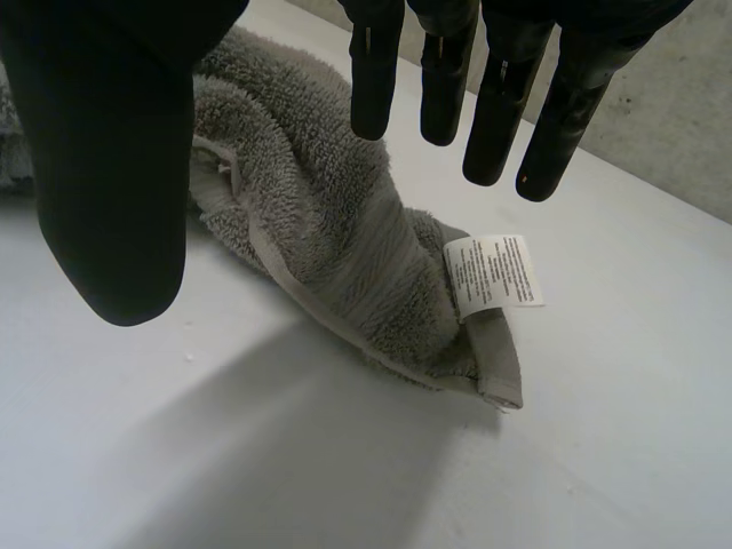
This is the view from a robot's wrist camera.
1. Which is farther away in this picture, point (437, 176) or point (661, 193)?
point (661, 193)
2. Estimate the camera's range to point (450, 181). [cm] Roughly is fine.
45
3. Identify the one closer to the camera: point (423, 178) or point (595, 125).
point (423, 178)
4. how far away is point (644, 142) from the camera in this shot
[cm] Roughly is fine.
57
